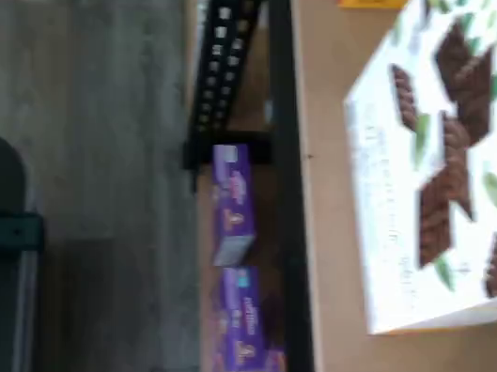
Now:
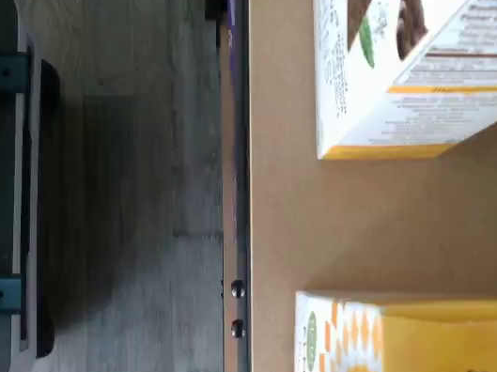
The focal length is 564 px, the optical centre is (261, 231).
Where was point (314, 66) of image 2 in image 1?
[360, 259]
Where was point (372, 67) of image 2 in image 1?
[452, 291]
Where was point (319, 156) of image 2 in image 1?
[372, 331]
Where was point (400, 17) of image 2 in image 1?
[488, 273]
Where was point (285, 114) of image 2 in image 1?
[342, 298]
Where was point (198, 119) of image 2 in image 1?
[175, 259]
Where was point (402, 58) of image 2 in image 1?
[490, 297]
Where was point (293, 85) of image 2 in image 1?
[346, 275]
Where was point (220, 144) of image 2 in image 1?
[195, 281]
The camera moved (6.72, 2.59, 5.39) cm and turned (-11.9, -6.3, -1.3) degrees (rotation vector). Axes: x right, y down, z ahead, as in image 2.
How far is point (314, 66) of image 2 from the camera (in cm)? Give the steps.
Match in image 1: (360, 259)
Lens distortion: small
With the camera's turn undone = (360, 259) rotated by (11.9, 6.3, 1.3) degrees = (428, 143)
Disparity in x = 428 - 314 = 114 px
Pixels from centre = 428 - 261 = 167 px
Depth = (focal length * move right - pixels from centre * move ahead) / disparity = (564 * 6.72 - 167 * 5.39) / 114 = (3790.08 - 900.13) / 114 = 2889.95 / 114 = 25.4 cm
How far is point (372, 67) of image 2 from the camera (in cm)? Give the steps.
Match in image 1: (452, 291)
Lens distortion: small
With the camera's turn undone = (452, 291) rotated by (11.9, 6.3, 1.3) degrees = (524, 179)
Disparity in x = 524 - 372 = 152 px
Pixels from centre = 524 - 261 = 263 px
Depth = (focal length * move right - pixels from centre * move ahead) / disparity = (564 * 6.72 - 263 * 5.39) / 152 = (3790.08 - 1417.57) / 152 = 2372.51 / 152 = 15.6 cm
